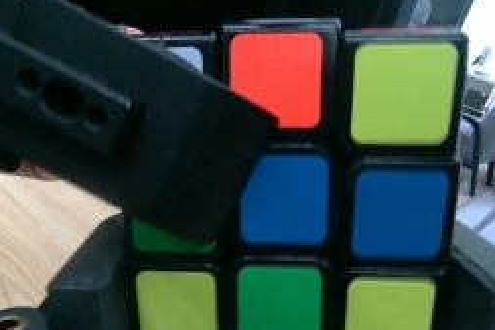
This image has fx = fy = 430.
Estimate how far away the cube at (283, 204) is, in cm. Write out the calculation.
Actual size ≈ 1.6 cm
Opposite edges: (283, 155), (283, 244)
Apparent size = 244 - 155 = 89 px
Distance = focal length · actual size / apparent size = 430 · 1.6 / 89 = 7.7 cm
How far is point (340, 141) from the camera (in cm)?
7.0
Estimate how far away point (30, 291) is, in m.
0.267
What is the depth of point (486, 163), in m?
3.103
